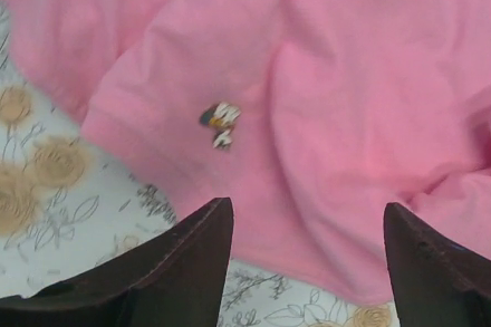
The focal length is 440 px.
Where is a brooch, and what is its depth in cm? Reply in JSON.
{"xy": [221, 116], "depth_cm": 24.6}
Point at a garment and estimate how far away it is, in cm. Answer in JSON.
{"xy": [454, 53], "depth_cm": 26.2}
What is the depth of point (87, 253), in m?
0.264
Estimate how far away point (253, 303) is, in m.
0.284
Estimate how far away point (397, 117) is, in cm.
26.6
